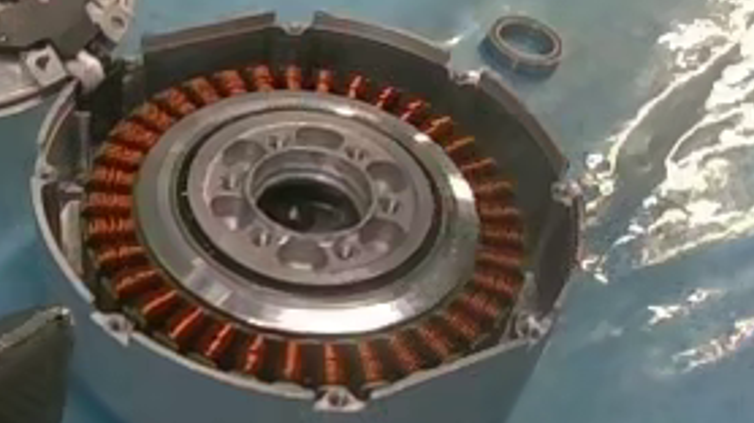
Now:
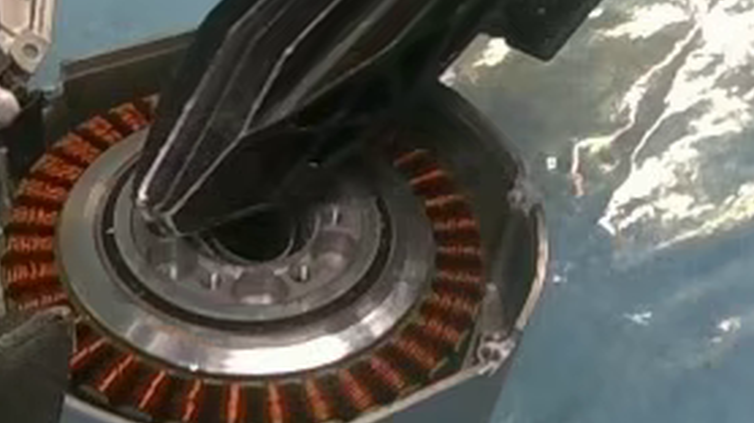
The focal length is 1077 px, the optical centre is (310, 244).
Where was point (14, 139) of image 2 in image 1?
[96, 105]
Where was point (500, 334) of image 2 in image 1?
[536, 315]
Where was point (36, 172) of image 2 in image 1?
[115, 136]
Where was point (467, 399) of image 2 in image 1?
[505, 372]
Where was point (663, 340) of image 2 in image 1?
[684, 333]
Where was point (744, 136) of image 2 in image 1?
out of view
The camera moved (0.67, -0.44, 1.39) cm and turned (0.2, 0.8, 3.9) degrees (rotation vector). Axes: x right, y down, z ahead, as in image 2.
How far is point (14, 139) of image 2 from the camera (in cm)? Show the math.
Same point in image 1: (96, 105)
Lens distortion: small
Corrected for the turn = (96, 105) rotated by (-0.2, -0.8, -3.9) degrees = (72, 124)
Parallax in x = 72 - 14 = 58 px
Pixels from centre = 72 - 310 = -238 px
Depth = (focal length · move right - pixels from centre · move ahead) / parallax = (1077 · 0.67 - (-238) · 1.39) / 58 = (721.59 - (-330.82)) / 58 = 1052.41 / 58 = 18.1 cm
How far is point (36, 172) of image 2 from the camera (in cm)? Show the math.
Same point in image 1: (115, 136)
Lens distortion: small
Corrected for the turn = (115, 136) rotated by (-0.2, -0.8, -3.9) degrees = (93, 154)
Parallax in x = 93 - 36 = 57 px
Pixels from centre = 93 - 310 = -217 px
Depth = (focal length · move right - pixels from centre · move ahead) / parallax = (1077 · 0.67 - (-217) · 1.39) / 57 = (721.59 - (-301.63)) / 57 = 1023.22 / 57 = 18.0 cm
